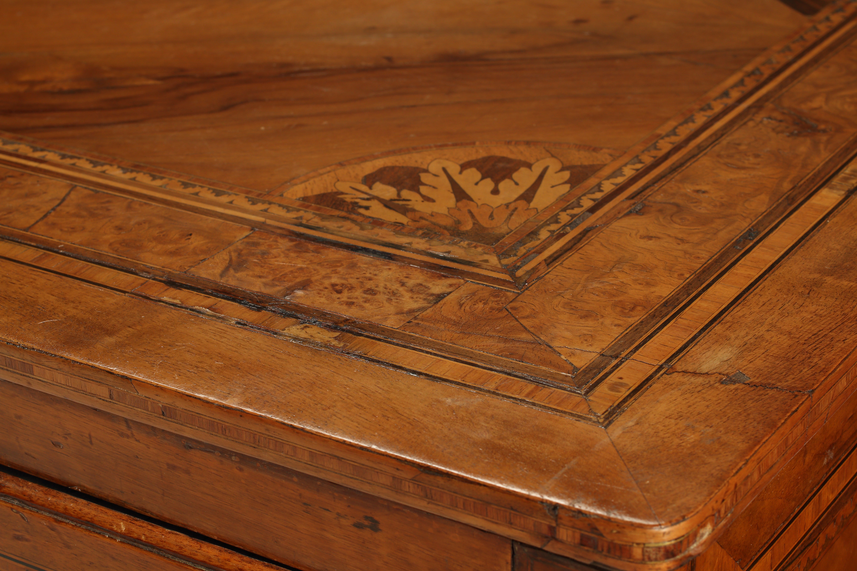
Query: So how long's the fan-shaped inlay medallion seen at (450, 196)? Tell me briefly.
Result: About 13.0 cm, I think.
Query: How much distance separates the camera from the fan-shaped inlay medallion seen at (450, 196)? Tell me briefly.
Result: Depth: 47.7 cm.
